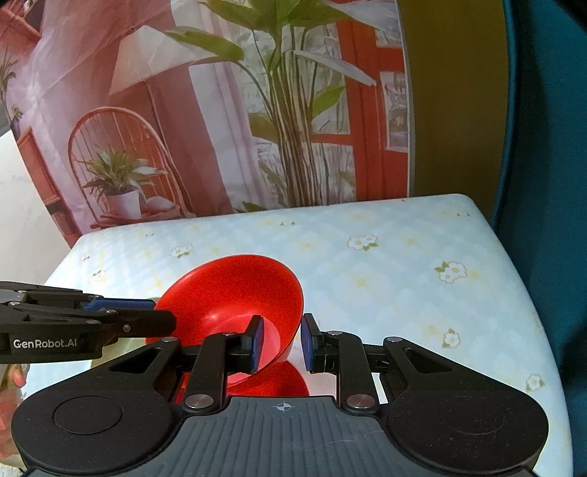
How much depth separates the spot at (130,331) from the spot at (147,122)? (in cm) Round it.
35
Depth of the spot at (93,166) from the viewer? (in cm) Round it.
62
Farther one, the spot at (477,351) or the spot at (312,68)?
spot at (312,68)
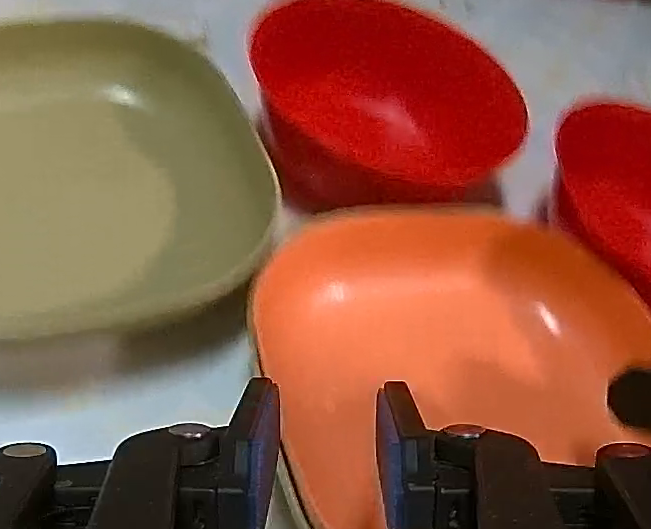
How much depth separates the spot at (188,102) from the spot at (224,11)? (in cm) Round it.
8
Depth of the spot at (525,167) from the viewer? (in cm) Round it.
34
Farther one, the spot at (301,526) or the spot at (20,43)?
spot at (20,43)
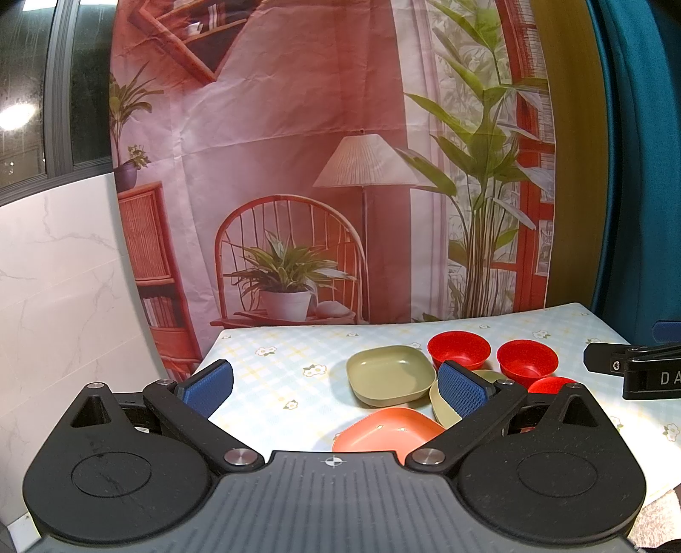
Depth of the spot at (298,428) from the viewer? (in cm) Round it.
45
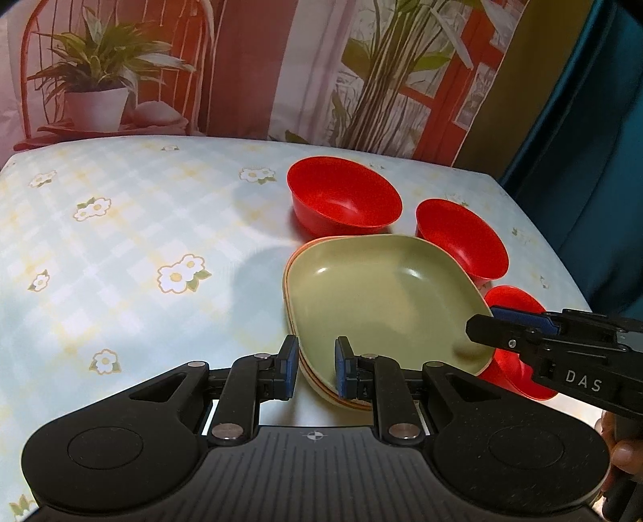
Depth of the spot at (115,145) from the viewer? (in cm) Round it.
33
